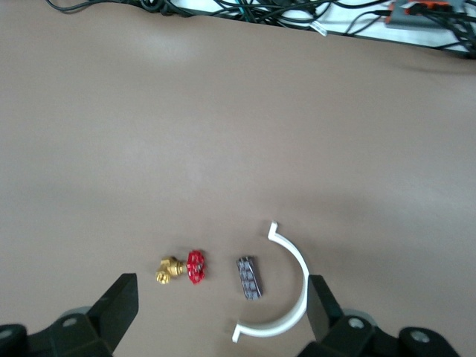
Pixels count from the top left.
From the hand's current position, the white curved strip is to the right.
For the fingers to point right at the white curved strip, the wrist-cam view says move down.
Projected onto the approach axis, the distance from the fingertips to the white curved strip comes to 27.4 centimetres.
